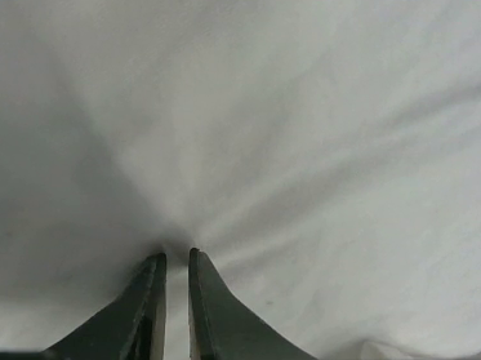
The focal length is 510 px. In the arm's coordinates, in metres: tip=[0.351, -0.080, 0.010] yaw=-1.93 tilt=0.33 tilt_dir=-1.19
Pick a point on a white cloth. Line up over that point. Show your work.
White cloth: at (27, 87)
Spot straight below the gripper: (172, 258)
Offset right in the picture ~ -0.031 m
Offset up in the picture ~ 0.060 m
Picture right, in the arm's axes = (cos(yaw), sin(yaw)) = (cos(-1.93), sin(-1.93)) = (-0.352, -0.936)
Picture up, in the arm's axes = (-sin(yaw), cos(yaw)) = (0.936, -0.352)
Move = offset right * picture right + offset up * picture up = -0.031 * (-0.352, -0.936) + 0.060 * (0.936, -0.352) = (0.067, 0.008) m
New position = tip + move = (0.351, -0.080) + (0.067, 0.008) = (0.418, -0.072) m
Length of the move = sqrt(0.067**2 + 0.008**2) = 0.067 m
Already lined up (within 0.02 m)? 0.067 >= 0.02, so no
